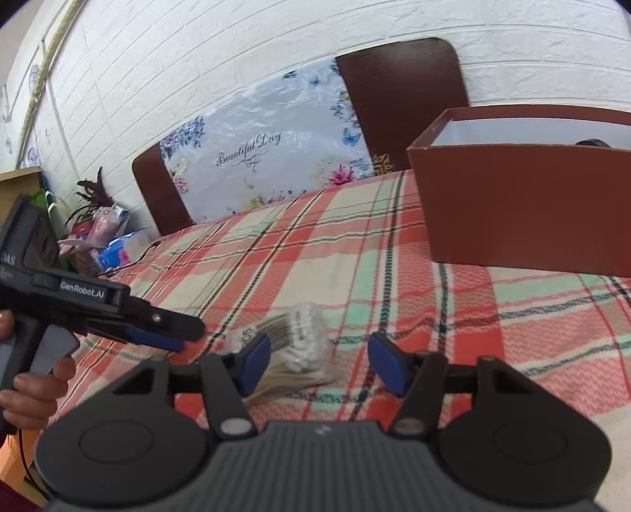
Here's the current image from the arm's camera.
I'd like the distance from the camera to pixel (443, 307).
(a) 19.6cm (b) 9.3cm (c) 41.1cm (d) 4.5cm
a
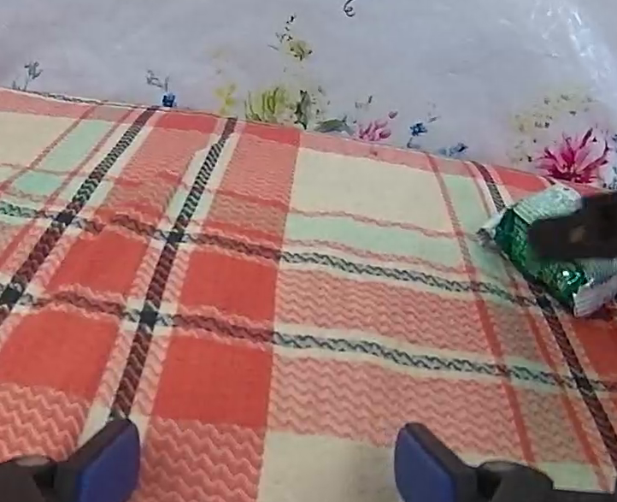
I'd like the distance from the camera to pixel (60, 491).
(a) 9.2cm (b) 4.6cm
a
